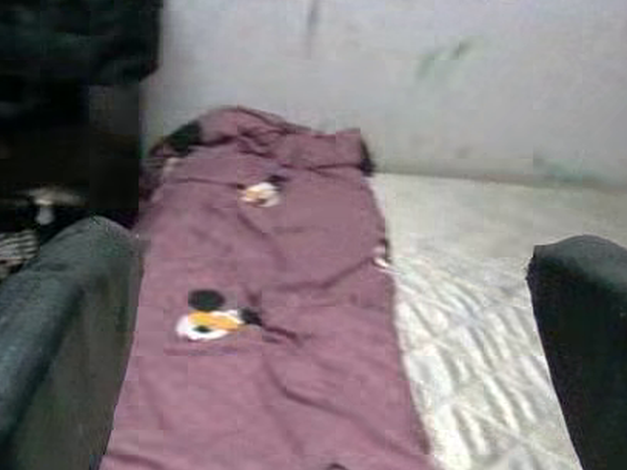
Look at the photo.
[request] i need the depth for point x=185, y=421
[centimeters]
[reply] about 67.1 centimetres
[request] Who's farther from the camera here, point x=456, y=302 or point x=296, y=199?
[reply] point x=296, y=199
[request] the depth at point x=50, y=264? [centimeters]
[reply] about 7.6 centimetres
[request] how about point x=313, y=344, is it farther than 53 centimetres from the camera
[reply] yep
